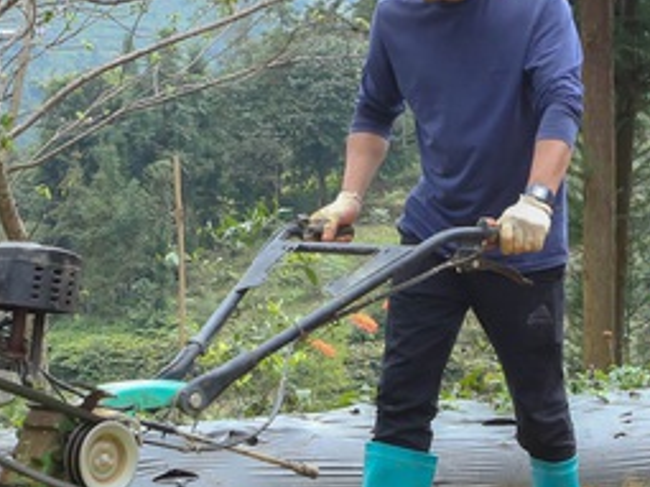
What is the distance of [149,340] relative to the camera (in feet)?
45.3

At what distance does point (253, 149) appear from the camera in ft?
64.7

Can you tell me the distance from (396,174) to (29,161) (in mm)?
13574

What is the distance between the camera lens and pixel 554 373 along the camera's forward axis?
4685mm

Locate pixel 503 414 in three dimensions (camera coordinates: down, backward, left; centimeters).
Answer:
(63, -640, -65)

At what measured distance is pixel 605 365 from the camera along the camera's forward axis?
12.5 m

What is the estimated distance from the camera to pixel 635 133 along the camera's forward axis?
14732mm

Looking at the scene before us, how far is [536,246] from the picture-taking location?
162 inches

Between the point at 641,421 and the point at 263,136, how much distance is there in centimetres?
1330

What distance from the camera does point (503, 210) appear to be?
4.63 meters

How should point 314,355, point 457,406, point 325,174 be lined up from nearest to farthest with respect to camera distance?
point 457,406
point 314,355
point 325,174

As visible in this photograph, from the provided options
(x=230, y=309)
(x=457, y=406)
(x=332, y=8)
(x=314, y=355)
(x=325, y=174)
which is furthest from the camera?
(x=325, y=174)

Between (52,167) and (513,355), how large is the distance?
1478 centimetres

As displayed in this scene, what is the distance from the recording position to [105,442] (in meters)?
3.72

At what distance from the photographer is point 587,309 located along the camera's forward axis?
43.1ft

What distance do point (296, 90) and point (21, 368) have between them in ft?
55.1

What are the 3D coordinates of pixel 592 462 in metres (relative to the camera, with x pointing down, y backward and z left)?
(0.80, -6.36, -0.97)

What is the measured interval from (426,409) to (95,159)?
15044 mm

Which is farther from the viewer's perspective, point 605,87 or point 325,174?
point 325,174

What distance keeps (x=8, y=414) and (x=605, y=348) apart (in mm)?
7949

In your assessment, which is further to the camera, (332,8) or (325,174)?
(325,174)

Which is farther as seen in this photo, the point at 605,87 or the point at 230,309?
the point at 605,87

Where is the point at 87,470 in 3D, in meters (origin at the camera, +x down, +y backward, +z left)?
(0.49, -3.68, 0.51)
